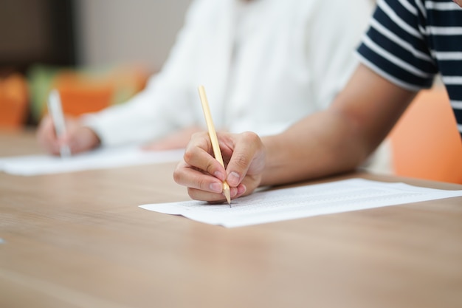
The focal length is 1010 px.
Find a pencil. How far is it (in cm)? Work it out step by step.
Position in the image: (213, 137)
Endpoints: (200, 86), (229, 207)
Span in pixels = √((229 − 200)² + (207 − 86)²) = 124 px
Real span ≈ 15.0 cm
Distance from the camera = focal length × real span / span in pixels = 1010 × 15.0 / 124 = 122.2 cm
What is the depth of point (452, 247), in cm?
99.6
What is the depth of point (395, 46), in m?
1.463
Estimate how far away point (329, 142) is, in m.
1.398
